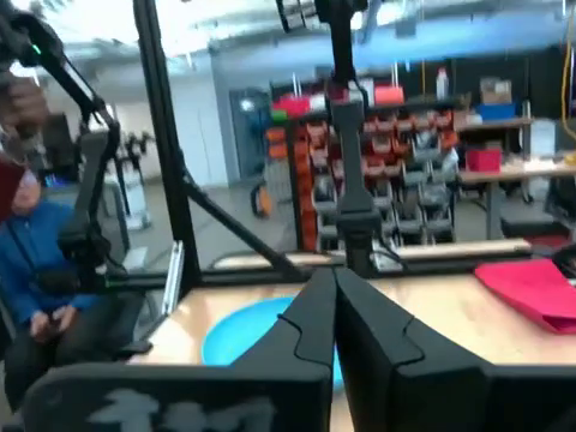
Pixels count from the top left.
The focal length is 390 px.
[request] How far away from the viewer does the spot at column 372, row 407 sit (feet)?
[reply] roughly 0.2 feet
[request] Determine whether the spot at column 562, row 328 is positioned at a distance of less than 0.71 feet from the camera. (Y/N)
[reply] N
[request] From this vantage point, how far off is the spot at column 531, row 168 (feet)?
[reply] roughly 7.0 feet
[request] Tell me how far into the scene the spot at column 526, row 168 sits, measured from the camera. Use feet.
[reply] roughly 7.0 feet
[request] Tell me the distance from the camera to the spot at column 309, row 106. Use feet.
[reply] roughly 8.3 feet
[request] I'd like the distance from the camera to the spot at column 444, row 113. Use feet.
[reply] roughly 7.0 feet
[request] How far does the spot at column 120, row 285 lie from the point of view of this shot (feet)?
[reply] roughly 2.8 feet
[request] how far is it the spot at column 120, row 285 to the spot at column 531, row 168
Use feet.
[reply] roughly 7.2 feet
